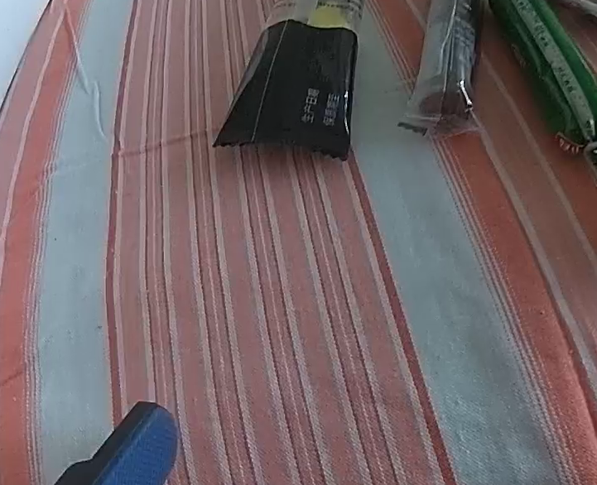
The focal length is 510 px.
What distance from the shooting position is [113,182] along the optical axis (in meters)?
0.195

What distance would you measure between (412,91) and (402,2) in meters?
0.077

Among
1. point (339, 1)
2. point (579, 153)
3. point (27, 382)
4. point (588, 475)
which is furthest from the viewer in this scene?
point (339, 1)

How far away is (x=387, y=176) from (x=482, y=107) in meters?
0.055

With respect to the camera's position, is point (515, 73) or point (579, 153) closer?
point (579, 153)

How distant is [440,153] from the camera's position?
184 mm

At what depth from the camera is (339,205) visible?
0.580 ft

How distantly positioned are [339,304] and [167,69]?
143 mm

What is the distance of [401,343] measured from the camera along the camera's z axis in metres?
0.150

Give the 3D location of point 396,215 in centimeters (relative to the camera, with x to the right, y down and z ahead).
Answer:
(3.3, -0.9, 17.3)

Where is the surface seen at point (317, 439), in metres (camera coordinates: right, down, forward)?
(0.004, 0.056, 0.138)

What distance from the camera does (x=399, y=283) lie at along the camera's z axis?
0.524 feet

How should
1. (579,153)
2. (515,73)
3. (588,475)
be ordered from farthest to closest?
(515,73), (579,153), (588,475)

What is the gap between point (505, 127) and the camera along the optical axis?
188 millimetres

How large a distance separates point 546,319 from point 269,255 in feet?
0.305

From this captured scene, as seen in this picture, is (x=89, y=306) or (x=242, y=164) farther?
(x=242, y=164)

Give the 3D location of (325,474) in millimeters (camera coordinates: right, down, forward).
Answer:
(6, 65, 133)

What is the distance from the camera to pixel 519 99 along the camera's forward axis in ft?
0.641

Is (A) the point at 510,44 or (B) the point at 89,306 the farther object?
(A) the point at 510,44

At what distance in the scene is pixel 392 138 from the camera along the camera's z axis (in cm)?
19.0

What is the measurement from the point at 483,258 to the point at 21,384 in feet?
0.543

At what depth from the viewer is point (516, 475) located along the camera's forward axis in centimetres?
12.4

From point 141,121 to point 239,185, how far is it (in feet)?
0.203
